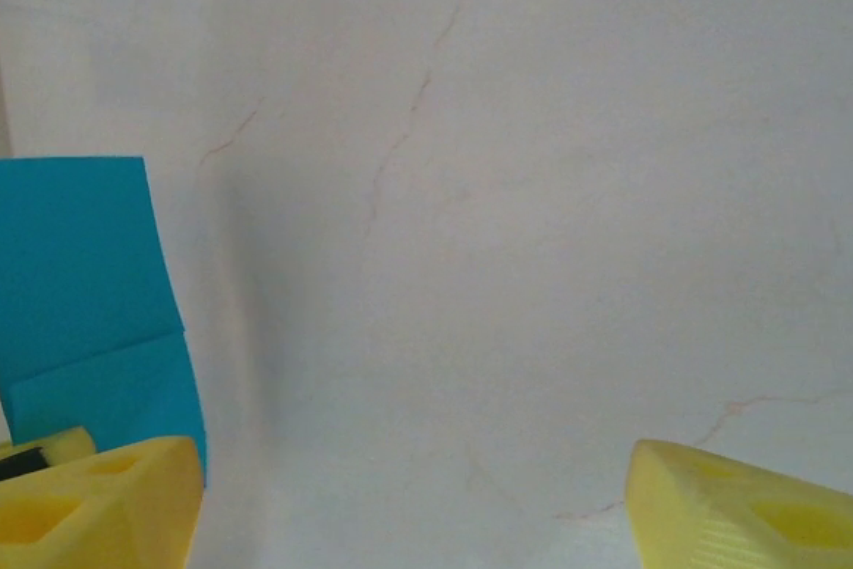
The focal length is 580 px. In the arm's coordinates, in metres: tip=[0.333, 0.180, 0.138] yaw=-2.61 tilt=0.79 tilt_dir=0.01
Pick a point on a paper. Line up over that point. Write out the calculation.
Paper: pixel (59, 242)
Going straight down, the gripper lands at: (666, 336)
Error right in the picture: about -0.244 m
Error up in the picture: about 0.023 m
Picture right, in the arm's axes = (cos(yaw), sin(yaw)) = (cos(-2.61), sin(-2.61)) = (-0.862, -0.507)
Picture up, in the arm's axes = (-sin(yaw), cos(yaw)) = (0.507, -0.862)
Move = error right * picture right + error up * picture up = -0.244 * (-0.862, -0.507) + 0.023 * (0.507, -0.862) = (0.222, 0.104) m
Target = tip + move = (0.333, 0.180) + (0.222, 0.104) = (0.555, 0.284) m
Distance to move = sqrt(0.222^2 + 0.104^2) = 0.245 m
Lined up to begin with (within 0.02 m)? 0.245 >= 0.02, so no
